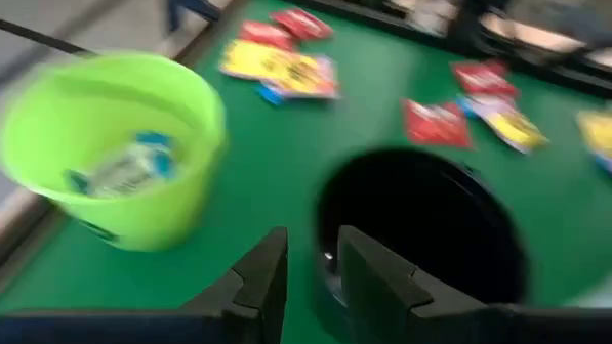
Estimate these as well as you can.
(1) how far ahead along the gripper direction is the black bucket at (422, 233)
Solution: 16.6 cm
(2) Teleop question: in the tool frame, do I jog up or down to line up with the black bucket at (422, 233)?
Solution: Down
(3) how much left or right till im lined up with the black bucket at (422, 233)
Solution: Right: 11.1 cm
